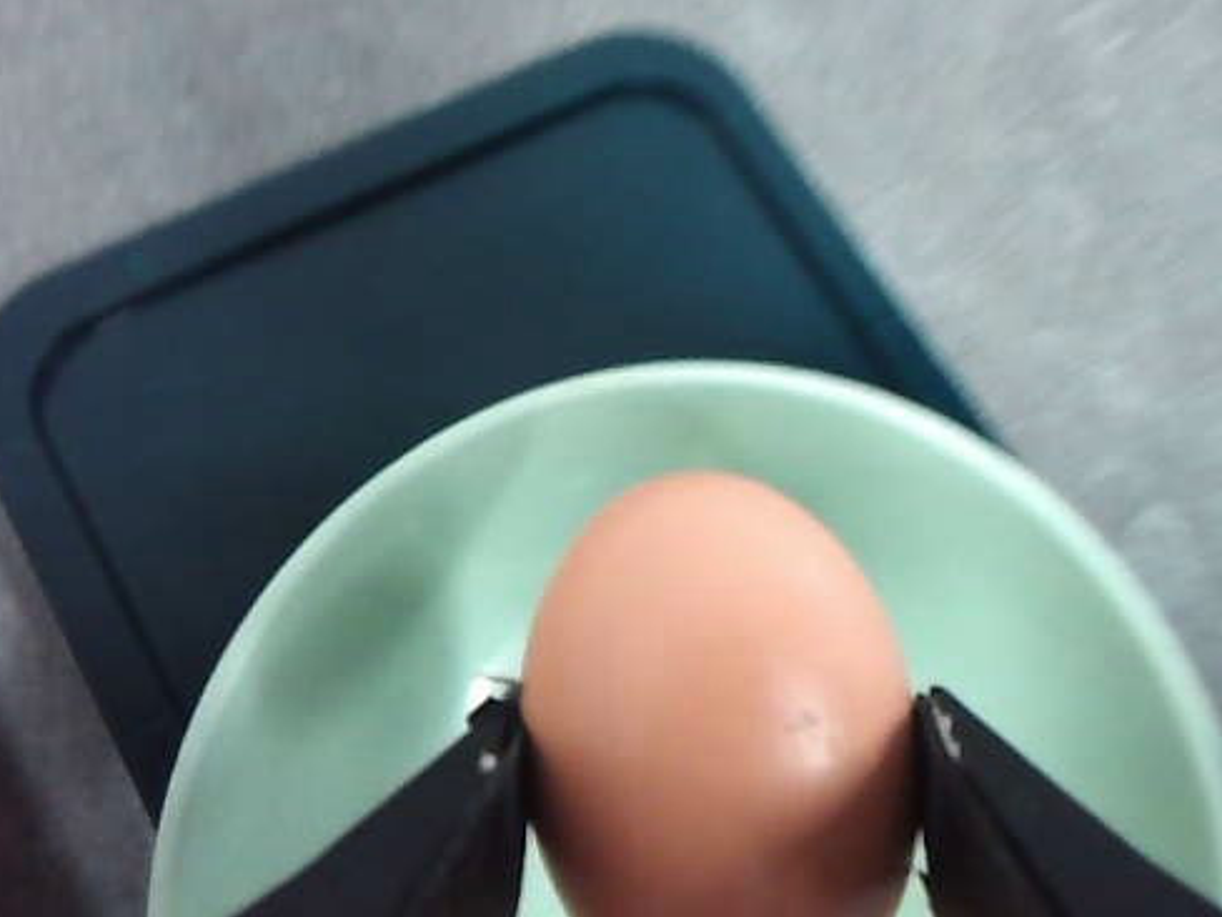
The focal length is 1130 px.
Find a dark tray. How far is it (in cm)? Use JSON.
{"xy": [326, 331], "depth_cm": 22.2}
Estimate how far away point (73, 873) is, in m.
0.186
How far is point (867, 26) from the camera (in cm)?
26.3
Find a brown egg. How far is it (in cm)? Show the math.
Position in the image: (719, 745)
Edge pixels: (541, 785), (906, 721)
Apparent size = √((906 - 541)² + (785 - 721)²) = 371 px
Physical size ≈ 3.6 cm
Distance = focal length × physical size / apparent size = 1130 × 3.6 / 371 = 11.0 cm
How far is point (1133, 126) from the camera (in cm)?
26.2
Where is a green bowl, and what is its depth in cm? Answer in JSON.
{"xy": [406, 630], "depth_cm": 17.0}
